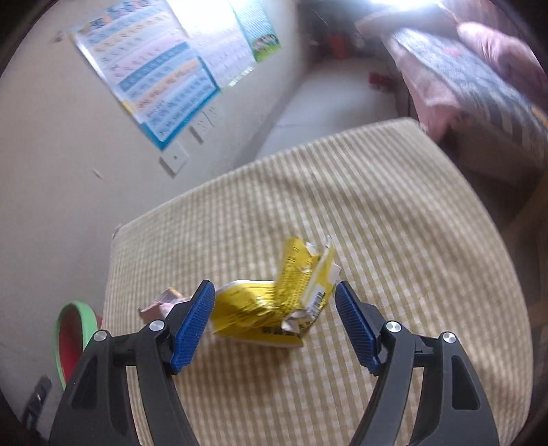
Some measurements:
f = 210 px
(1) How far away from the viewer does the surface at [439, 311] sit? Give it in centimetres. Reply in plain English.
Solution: The camera is 11.2 centimetres from the surface at [439, 311].
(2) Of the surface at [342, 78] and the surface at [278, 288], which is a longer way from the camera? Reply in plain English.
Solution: The surface at [342, 78] is more distant.
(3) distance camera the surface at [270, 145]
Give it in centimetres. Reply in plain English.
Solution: Depth: 103.7 centimetres.
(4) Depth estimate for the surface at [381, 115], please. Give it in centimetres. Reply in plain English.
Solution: About 90.7 centimetres from the camera.
